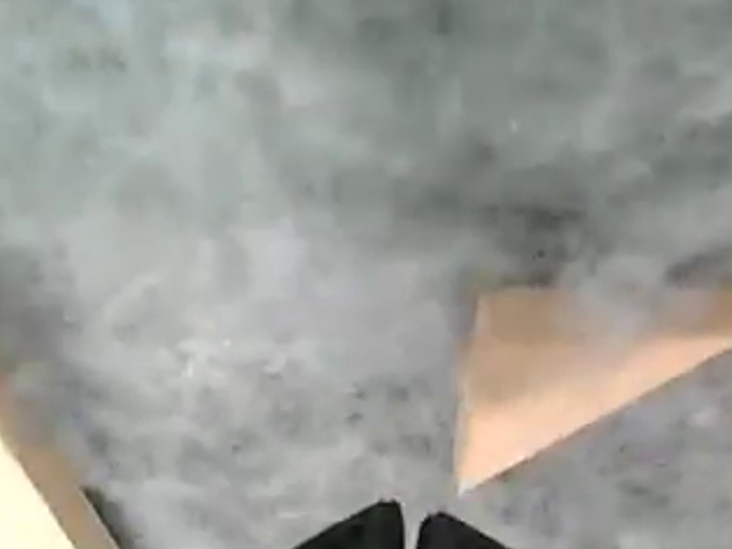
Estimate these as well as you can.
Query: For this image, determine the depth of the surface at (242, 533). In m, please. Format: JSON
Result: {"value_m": 0.166}
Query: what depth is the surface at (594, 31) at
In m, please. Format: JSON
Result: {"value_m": 0.114}
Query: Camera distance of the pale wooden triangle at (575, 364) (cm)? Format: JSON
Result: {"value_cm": 13.8}
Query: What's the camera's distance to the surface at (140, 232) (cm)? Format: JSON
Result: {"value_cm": 13.6}
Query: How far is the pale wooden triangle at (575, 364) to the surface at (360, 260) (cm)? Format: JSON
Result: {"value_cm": 3.2}
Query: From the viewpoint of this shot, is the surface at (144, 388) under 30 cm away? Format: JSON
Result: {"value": true}
